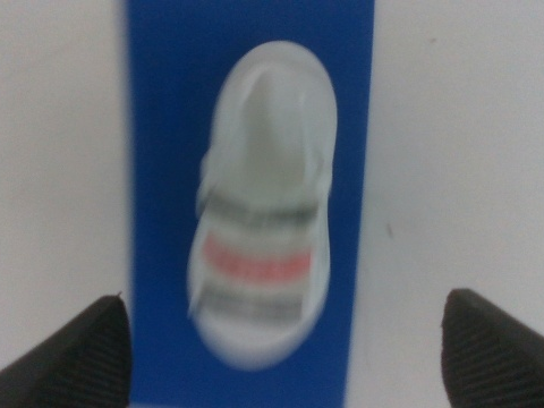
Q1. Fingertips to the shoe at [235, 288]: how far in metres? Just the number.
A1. 0.095

